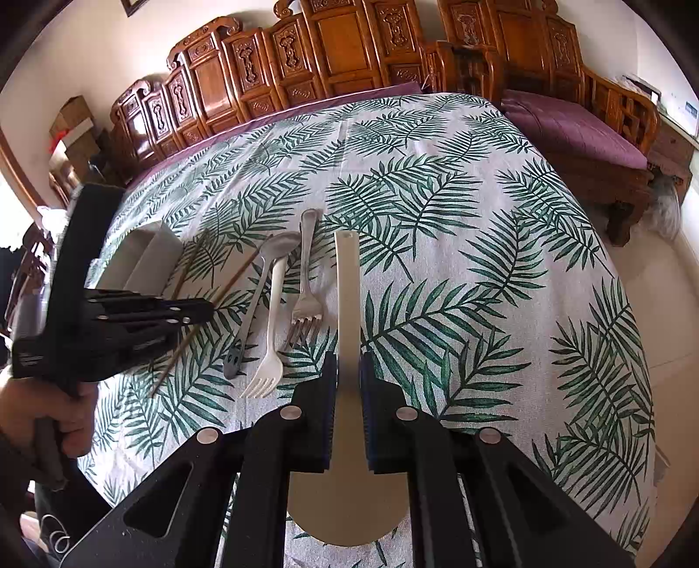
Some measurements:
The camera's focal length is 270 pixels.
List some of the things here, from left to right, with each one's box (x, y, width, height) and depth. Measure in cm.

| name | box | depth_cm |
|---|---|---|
| metal spoon | [223, 232, 78, 149] | 26.7 |
| white plastic fork | [241, 256, 46, 142] | 19.4 |
| metal fork | [286, 209, 37, 138] | 21.7 |

